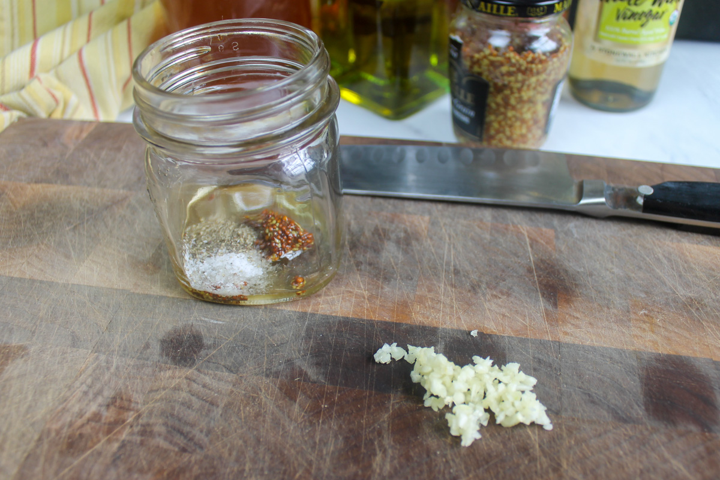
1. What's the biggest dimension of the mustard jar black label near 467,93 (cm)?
5.4 cm
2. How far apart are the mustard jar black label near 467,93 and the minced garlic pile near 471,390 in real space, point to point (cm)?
16.2 cm
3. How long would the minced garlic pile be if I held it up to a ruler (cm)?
6.6 cm
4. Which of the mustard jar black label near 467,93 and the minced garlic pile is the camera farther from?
the mustard jar black label
